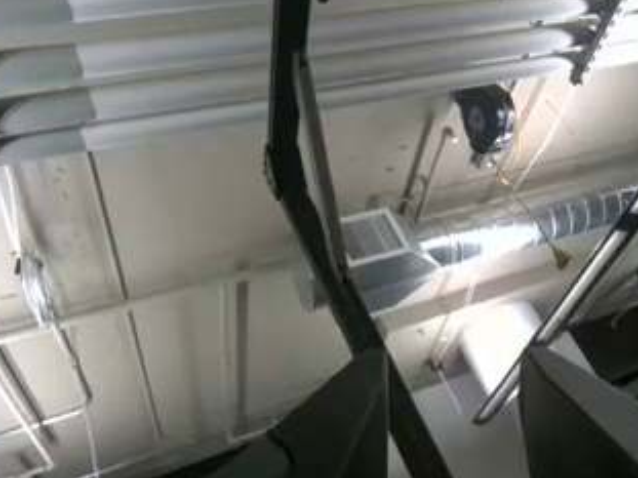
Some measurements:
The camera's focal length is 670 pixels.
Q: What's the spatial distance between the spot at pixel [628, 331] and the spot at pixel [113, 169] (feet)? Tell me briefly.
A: About 16.0 ft.
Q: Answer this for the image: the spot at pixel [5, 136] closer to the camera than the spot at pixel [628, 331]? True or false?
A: true
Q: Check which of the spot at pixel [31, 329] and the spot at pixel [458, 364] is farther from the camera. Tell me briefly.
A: I think the spot at pixel [458, 364].
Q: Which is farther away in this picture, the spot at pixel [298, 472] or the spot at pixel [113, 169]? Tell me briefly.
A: Probably the spot at pixel [113, 169].
